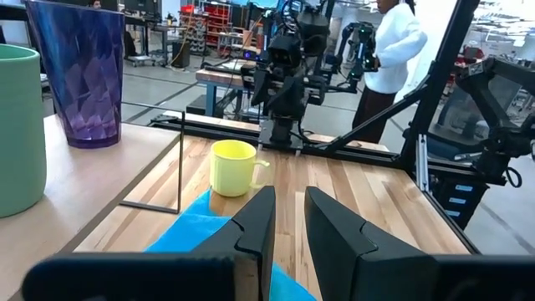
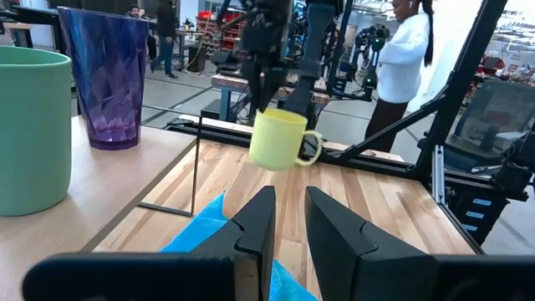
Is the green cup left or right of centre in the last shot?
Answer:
Left
